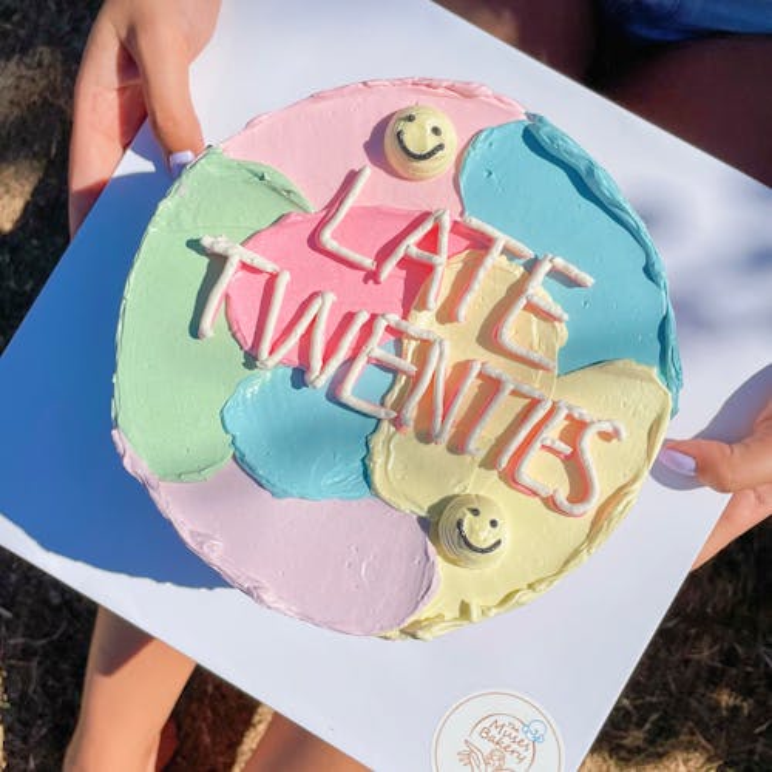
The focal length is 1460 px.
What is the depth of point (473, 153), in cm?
55.4
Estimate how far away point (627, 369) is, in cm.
54.5
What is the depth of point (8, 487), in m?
0.62
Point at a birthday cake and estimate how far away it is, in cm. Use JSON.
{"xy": [396, 358], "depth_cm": 54.0}
